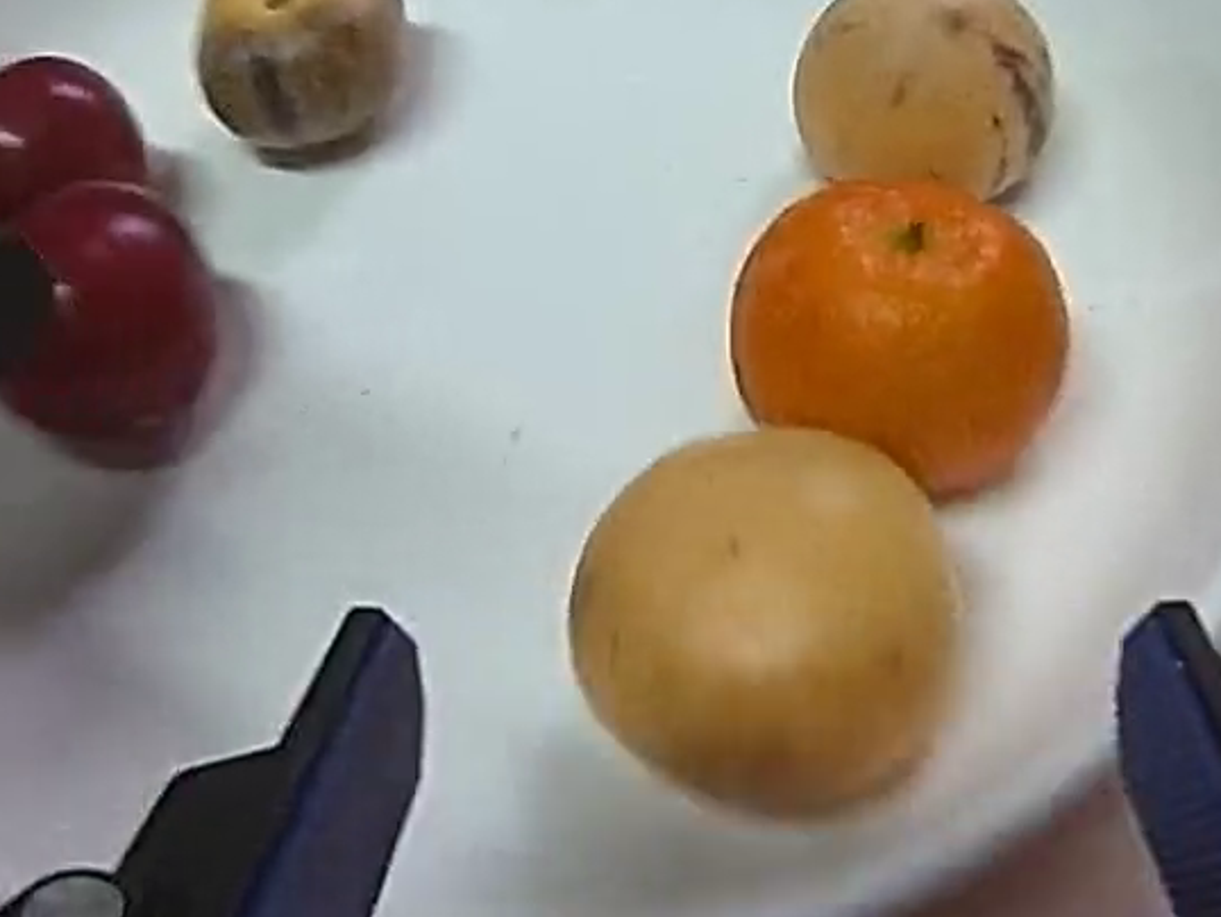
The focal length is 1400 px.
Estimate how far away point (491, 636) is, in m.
0.18
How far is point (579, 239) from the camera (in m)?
0.23
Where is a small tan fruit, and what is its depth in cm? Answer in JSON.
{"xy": [298, 51], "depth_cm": 22.3}
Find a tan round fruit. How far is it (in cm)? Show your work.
Pixel: (765, 604)
Edge pixels: (570, 623), (956, 623)
Span in the image = 956 - 570 = 386 px
Actual span ≈ 4.4 cm
Distance from the camera = focal length · actual span / span in the image = 1400 · 4.4 / 386 = 16.0 cm
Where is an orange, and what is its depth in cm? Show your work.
Pixel: (904, 318)
Edge pixels: (748, 258), (1057, 390)
Span in the image = √((1057 - 748)² + (390 - 258)²) = 336 px
Actual span ≈ 4.3 cm
Distance from the camera = focal length · actual span / span in the image = 1400 · 4.3 / 336 = 17.9 cm
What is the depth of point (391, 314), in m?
0.22
